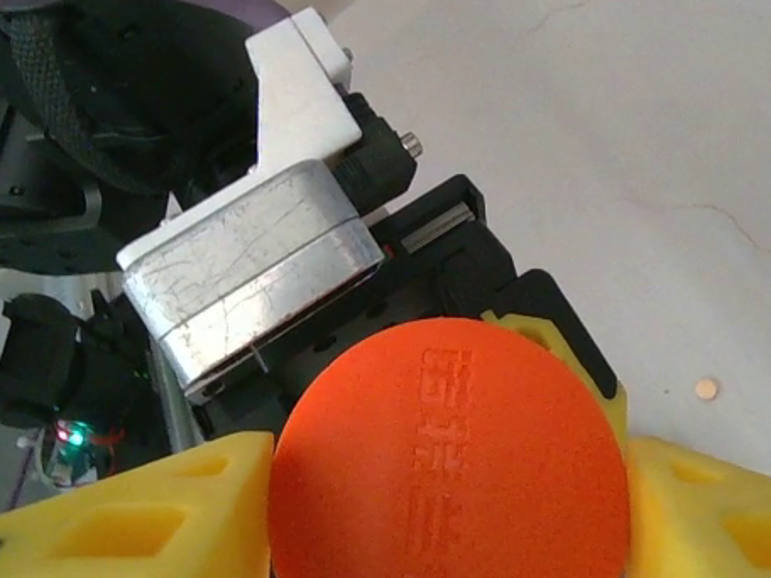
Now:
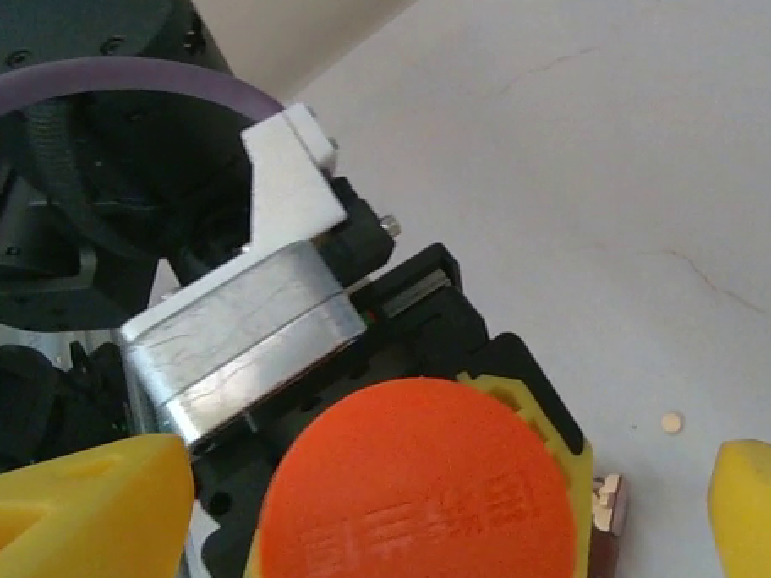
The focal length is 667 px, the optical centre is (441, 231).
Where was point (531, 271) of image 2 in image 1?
[561, 224]
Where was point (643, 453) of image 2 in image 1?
[675, 419]
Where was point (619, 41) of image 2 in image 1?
out of view
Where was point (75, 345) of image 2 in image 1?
[95, 293]
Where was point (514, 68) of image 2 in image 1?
[547, 4]
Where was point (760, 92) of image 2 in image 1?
out of view
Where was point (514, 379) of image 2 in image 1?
moved
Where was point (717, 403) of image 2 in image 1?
[757, 369]
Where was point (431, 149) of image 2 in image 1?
[457, 92]
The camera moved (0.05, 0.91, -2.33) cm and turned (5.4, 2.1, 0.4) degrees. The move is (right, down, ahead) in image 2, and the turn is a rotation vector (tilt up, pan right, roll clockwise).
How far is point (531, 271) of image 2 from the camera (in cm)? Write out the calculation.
Same point in image 1: (561, 224)
Lens distortion: small
Without the rotation = (561, 224) rotated by (-5.4, -2.1, -0.4) degrees = (536, 286)
Parallax in y = 286 - 271 = 15 px
Pixels from centre = 286 - 231 = 55 px
Depth = (focal length * move down - pixels from centre * move ahead) / parallax = (667 * 0.91 - 55 * (-2.33)) / 15 = (606.97 - (-128.15)) / 15 = 735.12 / 15 = 49.0 cm
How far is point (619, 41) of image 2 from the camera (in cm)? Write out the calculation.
Same point in image 1: out of view, so can't triangulate
Depth by eye ≈ 55.9 cm
